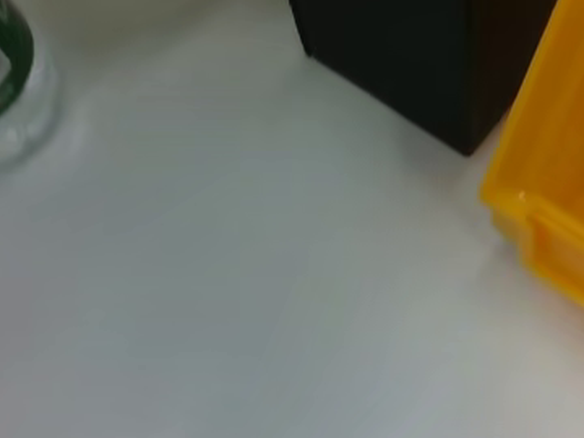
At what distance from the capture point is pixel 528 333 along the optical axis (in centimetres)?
30.0

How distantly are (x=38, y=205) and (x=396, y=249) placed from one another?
0.408 ft

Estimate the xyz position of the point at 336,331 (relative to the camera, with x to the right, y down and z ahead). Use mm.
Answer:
(14, 36, 310)

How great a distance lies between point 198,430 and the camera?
306 millimetres

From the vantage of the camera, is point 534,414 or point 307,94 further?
point 307,94

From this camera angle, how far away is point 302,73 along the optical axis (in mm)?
347

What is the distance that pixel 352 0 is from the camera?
0.926ft

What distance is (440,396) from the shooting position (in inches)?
11.70

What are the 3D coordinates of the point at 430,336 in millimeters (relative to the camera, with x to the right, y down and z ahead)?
(43, 37, 305)

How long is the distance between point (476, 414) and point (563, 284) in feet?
0.167

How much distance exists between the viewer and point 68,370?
0.320 meters

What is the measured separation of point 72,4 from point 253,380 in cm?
16.0

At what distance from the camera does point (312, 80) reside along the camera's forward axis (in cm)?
34.6

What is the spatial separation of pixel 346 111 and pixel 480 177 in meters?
0.052

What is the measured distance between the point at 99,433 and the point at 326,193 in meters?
0.106

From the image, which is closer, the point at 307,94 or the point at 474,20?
the point at 474,20

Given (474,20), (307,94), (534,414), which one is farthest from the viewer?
(307,94)

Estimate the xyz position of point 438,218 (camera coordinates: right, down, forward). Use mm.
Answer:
(48, 0, 319)

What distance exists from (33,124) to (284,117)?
0.085m

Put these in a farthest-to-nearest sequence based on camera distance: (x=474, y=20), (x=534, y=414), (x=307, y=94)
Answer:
(x=307, y=94) > (x=534, y=414) > (x=474, y=20)

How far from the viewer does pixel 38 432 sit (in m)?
0.314

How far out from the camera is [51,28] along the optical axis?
0.370m

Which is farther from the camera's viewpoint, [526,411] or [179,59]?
[179,59]
